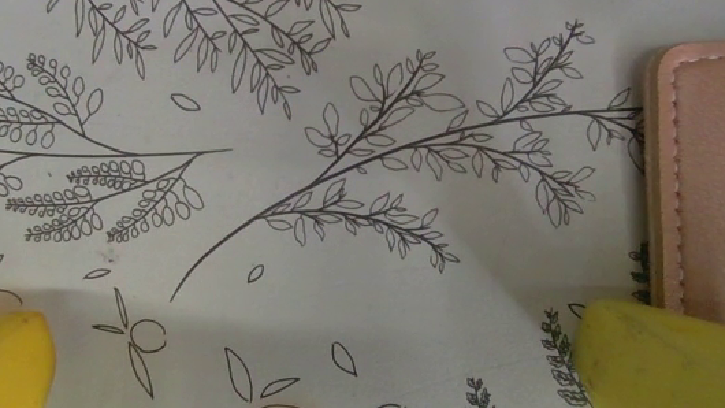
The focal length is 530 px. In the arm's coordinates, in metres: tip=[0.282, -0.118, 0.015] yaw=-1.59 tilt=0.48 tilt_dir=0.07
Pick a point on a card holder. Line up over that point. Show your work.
Card holder: pixel (691, 89)
Going straight down, the gripper lands at: (316, 327)
Gap right in the image ≈ 0.063 m
Gap up in the image ≈ 0.041 m
Image right, in the arm's axes = (cos(yaw), sin(yaw)) = (cos(-1.59), sin(-1.59)) = (-0.019, -1.000)
Image up, in the arm's axes = (-sin(yaw), cos(yaw)) = (1.000, -0.019)
Move = gap right × image right + gap up × image up = 0.063 × (-0.019, -1.000) + 0.041 × (1.000, -0.019) = (0.040, -0.064) m
Target = tip + move = (0.282, -0.118) + (0.040, -0.064) = (0.322, -0.182) m
Distance to move = √(0.040² + (-0.064)²) = 0.075 m
Lined up before the move (within 0.02 m)? 0.075 ≥ 0.02, so no
